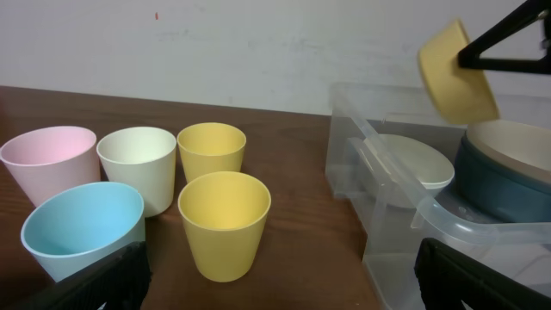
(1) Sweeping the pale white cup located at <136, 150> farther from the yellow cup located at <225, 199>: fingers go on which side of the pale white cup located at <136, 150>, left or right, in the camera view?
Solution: right
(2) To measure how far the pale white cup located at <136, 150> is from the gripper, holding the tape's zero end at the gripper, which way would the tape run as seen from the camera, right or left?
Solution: left
